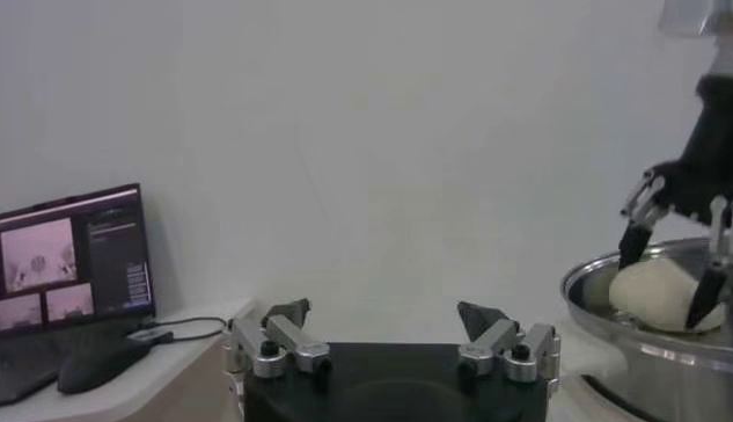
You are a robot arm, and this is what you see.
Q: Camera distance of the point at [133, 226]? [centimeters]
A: I'd say 73.7 centimeters.
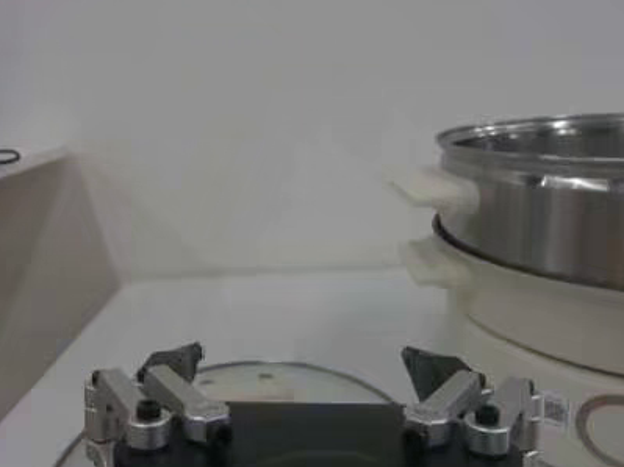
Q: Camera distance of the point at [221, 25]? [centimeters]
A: I'd say 67.6 centimeters.
